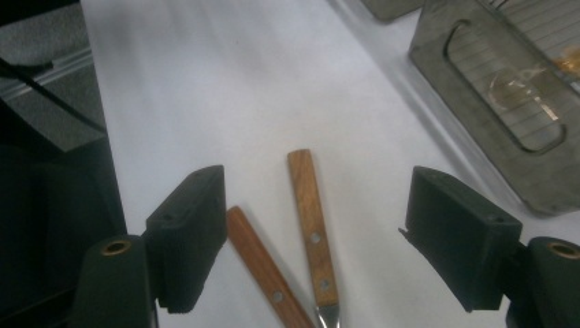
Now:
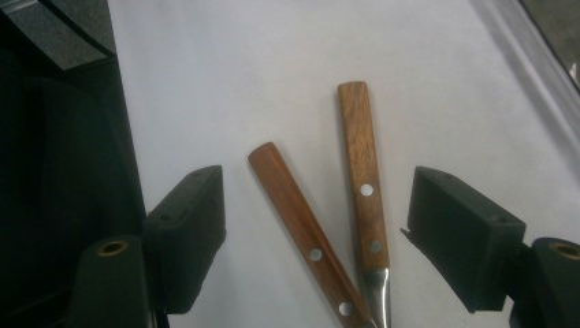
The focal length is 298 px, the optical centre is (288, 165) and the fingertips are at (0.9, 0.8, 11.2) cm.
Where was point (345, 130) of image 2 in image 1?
[295, 190]
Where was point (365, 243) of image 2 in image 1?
[317, 283]
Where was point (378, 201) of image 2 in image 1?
[324, 246]
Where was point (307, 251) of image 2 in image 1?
[271, 295]
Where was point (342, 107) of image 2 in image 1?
[292, 171]
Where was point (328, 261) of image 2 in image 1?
[288, 301]
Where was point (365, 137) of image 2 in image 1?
[311, 194]
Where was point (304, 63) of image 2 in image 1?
[260, 138]
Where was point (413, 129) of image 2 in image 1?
[351, 182]
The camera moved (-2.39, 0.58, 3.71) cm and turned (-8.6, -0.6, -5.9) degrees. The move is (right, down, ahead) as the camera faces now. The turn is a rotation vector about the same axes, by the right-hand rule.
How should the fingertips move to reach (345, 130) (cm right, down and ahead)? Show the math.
Same point in image 1: (295, 190)
Lens distortion: small
Without the rotation = (295, 190) rotated by (8.6, 0.6, 5.9) degrees = (298, 146)
Shift in x = 298 - 345 = -47 px
Pixels from centre = 298 - 288 = 10 px
Depth = (focal length * move right - pixels from centre * move ahead) / shift = (298 * (-2.39) - 10 * 3.71) / (-47) = (-712.22 - 37.1) / (-47) = -749.32 / (-47) = 15.9 cm
Right of the camera = (x - centre x) * depth / focal length = (345 - 288) * 15.9 / 298 = 3.0 cm
Down from the camera = (y - centre y) * depth / focal length = (130 - 165) * 15.9 / 298 = -1.9 cm
From the fingertips = (right, down, depth) - fingertips = (3.0, -1.9, 15.9) - (0.9, 0.8, 11.2) = (2.1, -2.7, 4.7) cm
Is that point where the fingertips would close? no
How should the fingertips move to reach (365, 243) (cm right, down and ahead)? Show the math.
Same point in image 1: (317, 283)
Lens distortion: small
Without the rotation = (317, 283) rotated by (8.6, 0.6, 5.9) degrees = (309, 236)
Shift in x = 309 - 365 = -56 px
Pixels from centre = 309 - 288 = 21 px
Depth = (focal length * move right - pixels from centre * move ahead) / shift = (298 * (-2.39) - 21 * 3.71) / (-56) = (-712.22 - 77.91) / (-56) = -790.13 / (-56) = 14.1 cm
Right of the camera = (x - centre x) * depth / focal length = (365 - 288) * 14.1 / 298 = 3.6 cm
Down from the camera = (y - centre y) * depth / focal length = (243 - 165) * 14.1 / 298 = 3.7 cm
From the fingertips = (right, down, depth) - fingertips = (3.6, 3.7, 14.1) - (0.9, 0.8, 11.2) = (2.7, 2.9, 2.9) cm
Is that point where the fingertips would close? no
